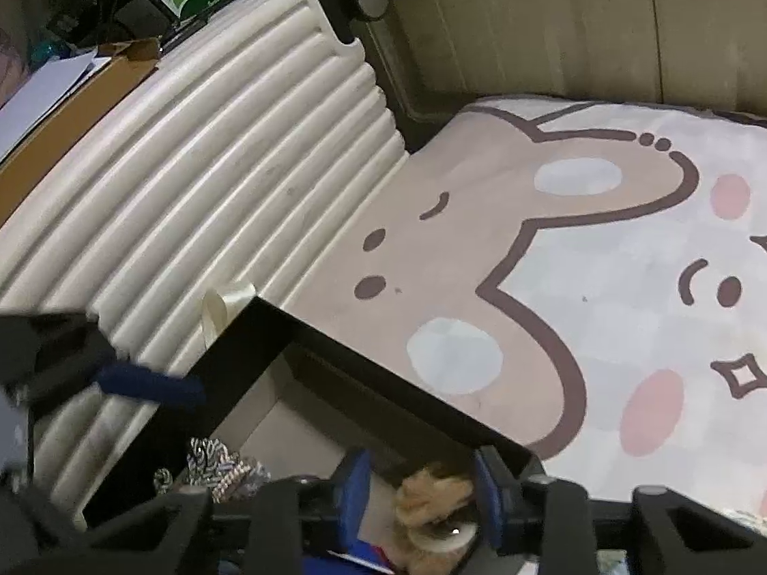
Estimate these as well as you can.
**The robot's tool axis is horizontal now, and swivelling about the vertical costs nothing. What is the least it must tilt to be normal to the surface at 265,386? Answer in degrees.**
7°

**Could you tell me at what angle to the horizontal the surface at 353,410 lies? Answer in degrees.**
12°

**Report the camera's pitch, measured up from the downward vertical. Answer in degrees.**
48°

